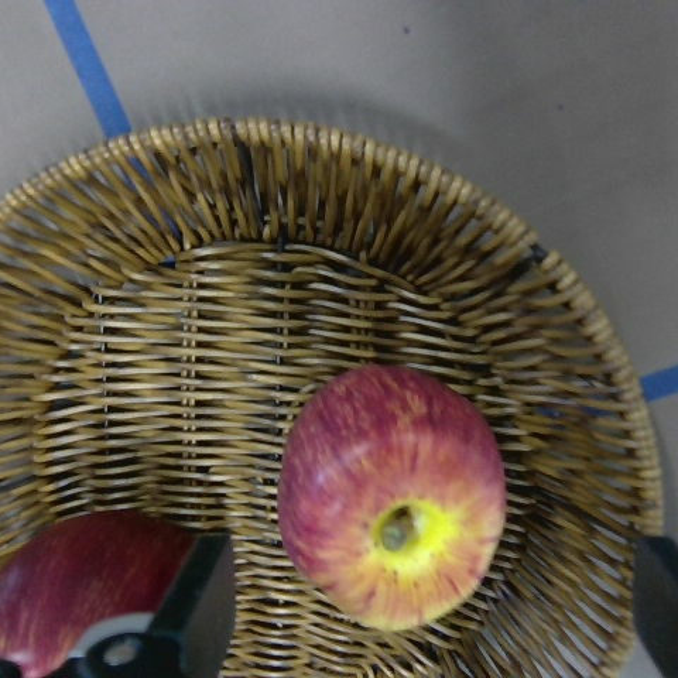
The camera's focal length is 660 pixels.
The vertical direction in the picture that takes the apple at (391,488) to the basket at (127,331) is up.
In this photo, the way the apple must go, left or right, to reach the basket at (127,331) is left.
